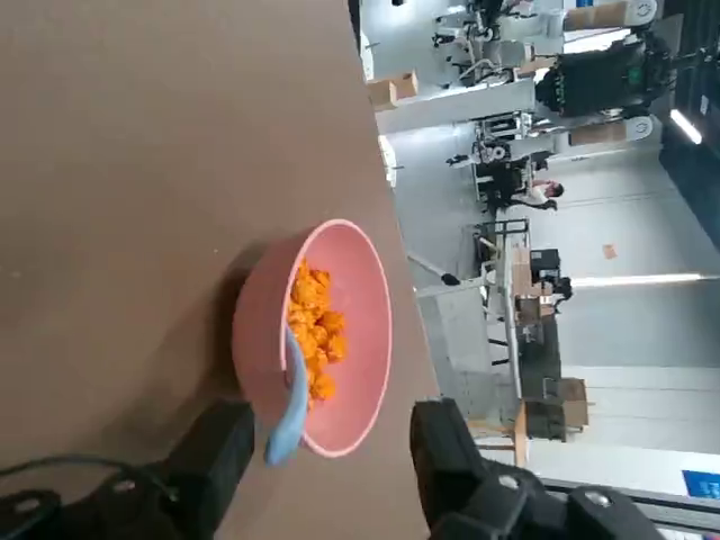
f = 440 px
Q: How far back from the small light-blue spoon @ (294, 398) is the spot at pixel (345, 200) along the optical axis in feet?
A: 0.7 feet.
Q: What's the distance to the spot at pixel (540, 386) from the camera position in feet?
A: 8.6 feet.
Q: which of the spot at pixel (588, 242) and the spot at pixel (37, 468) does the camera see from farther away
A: The spot at pixel (588, 242).
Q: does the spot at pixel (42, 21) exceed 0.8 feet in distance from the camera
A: No.
